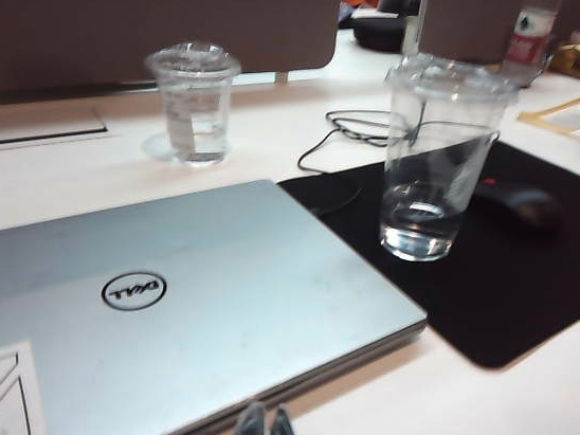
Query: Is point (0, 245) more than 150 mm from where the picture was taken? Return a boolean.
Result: true
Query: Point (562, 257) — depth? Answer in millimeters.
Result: about 416 mm
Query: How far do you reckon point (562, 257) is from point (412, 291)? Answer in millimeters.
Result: about 159 mm
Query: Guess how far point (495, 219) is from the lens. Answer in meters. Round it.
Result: about 0.47 m
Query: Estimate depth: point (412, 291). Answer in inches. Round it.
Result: about 14 in
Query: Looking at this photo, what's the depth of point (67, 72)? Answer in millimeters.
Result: about 674 mm
